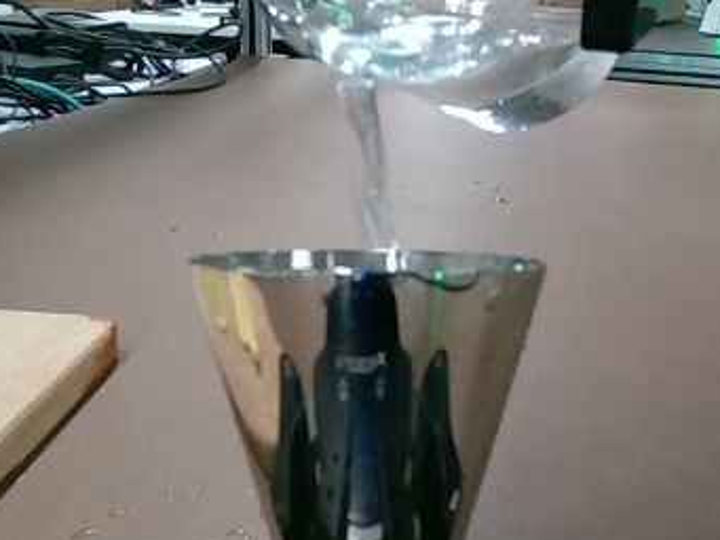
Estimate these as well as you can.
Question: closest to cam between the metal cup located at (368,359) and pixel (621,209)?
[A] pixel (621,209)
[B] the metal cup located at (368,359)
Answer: B

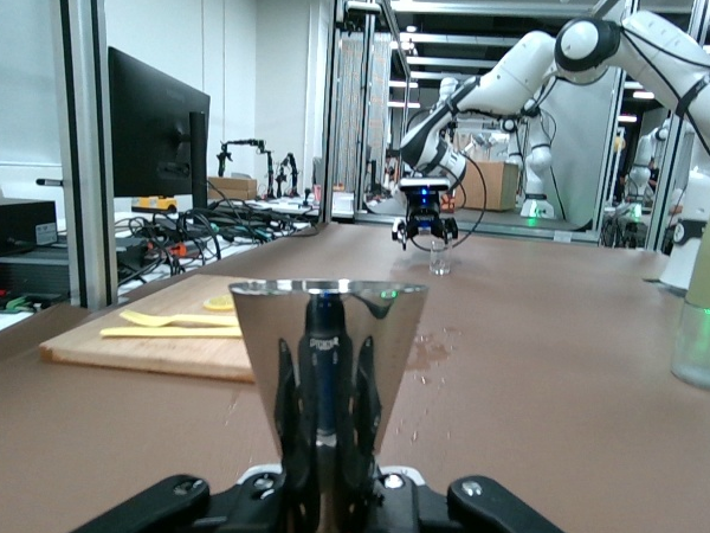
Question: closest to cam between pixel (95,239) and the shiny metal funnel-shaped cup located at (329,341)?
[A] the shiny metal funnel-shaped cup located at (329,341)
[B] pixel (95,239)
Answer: A

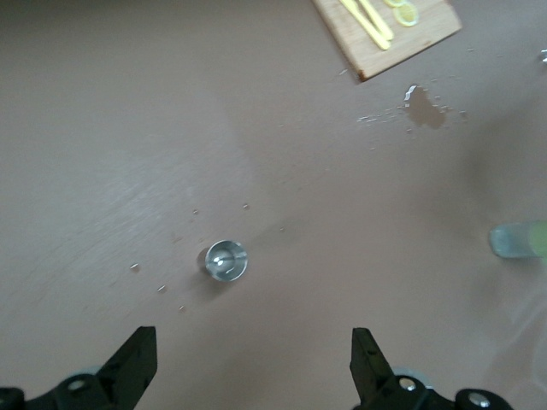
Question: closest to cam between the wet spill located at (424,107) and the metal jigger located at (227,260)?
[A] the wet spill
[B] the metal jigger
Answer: B

